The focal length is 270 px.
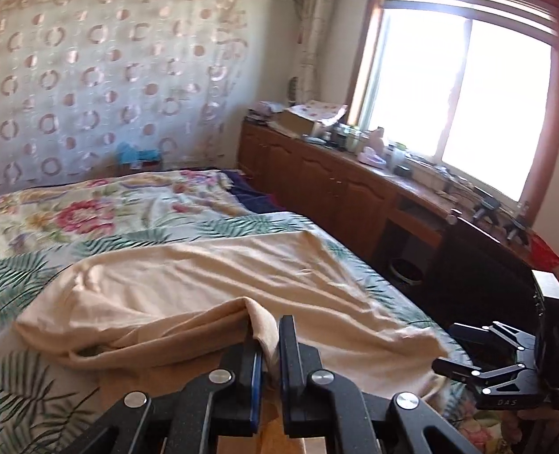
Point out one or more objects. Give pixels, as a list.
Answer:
- window (457,88)

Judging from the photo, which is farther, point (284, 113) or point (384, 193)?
point (284, 113)

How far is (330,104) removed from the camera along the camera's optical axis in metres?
1.915

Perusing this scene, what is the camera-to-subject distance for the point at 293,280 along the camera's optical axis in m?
0.345

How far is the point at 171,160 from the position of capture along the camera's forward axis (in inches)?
75.48

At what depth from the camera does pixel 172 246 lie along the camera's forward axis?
0.314 metres

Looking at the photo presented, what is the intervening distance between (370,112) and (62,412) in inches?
84.20

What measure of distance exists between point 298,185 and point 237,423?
177.0 centimetres

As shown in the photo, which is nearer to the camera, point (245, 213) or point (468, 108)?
point (245, 213)

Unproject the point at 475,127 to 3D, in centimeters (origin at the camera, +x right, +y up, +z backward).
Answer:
(116.6, 63.3, -126.7)

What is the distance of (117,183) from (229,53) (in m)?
1.345

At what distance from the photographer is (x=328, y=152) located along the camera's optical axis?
1572mm

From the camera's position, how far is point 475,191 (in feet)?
4.140

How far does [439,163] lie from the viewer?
4.871 ft

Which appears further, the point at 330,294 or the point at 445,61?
the point at 445,61

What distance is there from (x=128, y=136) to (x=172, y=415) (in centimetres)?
202.0

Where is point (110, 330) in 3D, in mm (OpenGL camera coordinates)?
(-142, -83, -187)

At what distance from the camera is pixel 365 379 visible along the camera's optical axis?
8.73 inches
